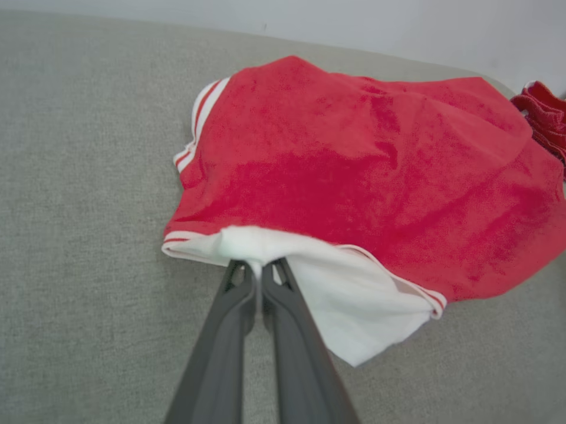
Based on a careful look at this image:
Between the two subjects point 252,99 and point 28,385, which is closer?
point 28,385

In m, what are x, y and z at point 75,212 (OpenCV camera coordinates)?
(-0.123, 0.000, 0.157)

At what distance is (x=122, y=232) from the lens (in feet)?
0.53

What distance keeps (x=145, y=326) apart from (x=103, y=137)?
0.443ft

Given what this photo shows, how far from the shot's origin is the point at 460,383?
0.681 ft

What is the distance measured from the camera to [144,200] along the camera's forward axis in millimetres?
176

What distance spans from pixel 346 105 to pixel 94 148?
17.9 cm

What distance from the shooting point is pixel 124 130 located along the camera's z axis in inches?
7.89

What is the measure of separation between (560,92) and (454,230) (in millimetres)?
1355

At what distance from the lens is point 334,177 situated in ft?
0.63

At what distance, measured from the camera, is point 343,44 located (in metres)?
0.70

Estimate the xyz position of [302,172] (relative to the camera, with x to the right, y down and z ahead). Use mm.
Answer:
(12, -25, 185)

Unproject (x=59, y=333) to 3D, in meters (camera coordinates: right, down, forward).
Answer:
(-0.112, 0.061, 0.127)

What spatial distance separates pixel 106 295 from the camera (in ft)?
0.47

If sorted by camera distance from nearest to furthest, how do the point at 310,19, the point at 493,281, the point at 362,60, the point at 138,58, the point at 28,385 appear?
1. the point at 28,385
2. the point at 493,281
3. the point at 138,58
4. the point at 362,60
5. the point at 310,19

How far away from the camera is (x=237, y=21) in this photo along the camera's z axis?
578 mm

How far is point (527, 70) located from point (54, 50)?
1.28m

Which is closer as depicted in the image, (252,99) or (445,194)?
(252,99)

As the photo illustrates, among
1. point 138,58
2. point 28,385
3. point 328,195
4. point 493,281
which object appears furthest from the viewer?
point 138,58

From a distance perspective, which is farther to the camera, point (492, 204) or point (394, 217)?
point (492, 204)

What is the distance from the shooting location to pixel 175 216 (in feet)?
0.54

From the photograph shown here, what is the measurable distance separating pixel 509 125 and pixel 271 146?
26.5 centimetres

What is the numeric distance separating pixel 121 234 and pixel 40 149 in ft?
0.28
